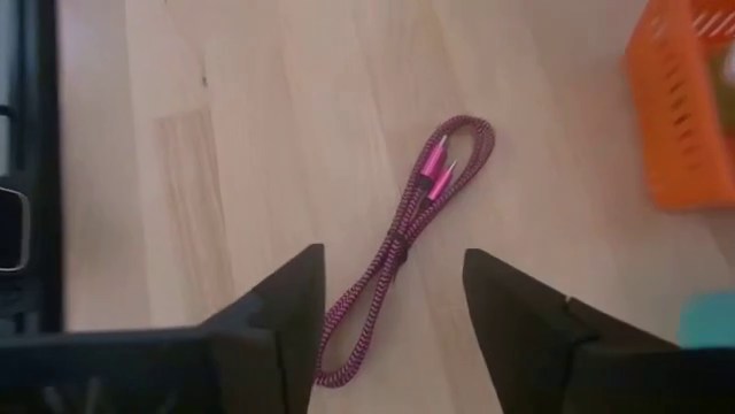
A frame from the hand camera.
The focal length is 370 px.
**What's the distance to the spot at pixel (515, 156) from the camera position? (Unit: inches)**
7.8 in

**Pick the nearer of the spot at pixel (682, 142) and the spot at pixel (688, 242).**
The spot at pixel (682, 142)

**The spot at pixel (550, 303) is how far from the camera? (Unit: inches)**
2.9 in

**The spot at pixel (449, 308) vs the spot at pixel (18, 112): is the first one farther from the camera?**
Nope

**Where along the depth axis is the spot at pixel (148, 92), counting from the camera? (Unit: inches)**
8.9 in

